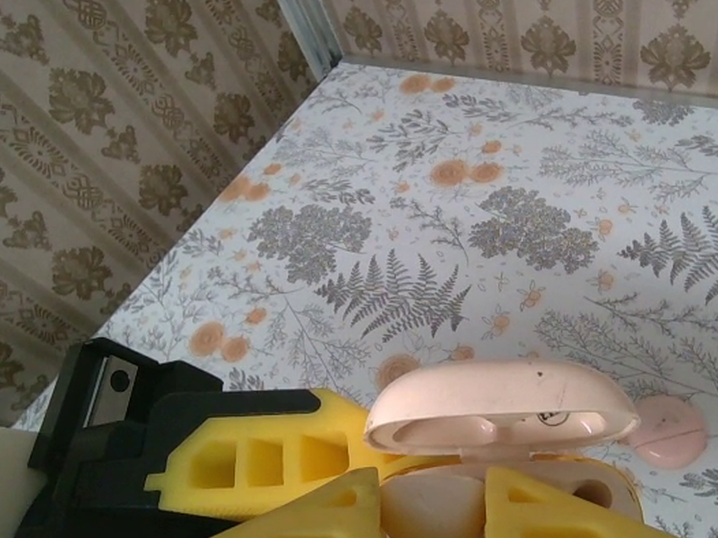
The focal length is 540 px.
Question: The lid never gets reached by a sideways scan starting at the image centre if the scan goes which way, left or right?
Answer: Left.

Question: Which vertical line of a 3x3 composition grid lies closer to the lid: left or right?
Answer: Right.

